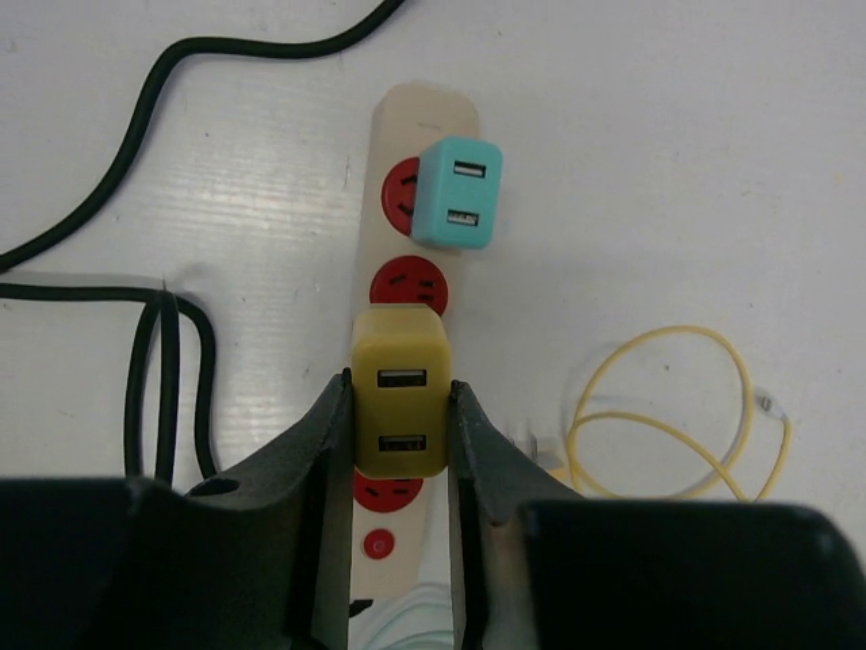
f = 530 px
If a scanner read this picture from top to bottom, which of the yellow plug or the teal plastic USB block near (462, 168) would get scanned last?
the yellow plug
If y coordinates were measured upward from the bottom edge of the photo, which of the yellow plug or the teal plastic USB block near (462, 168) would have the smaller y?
the yellow plug
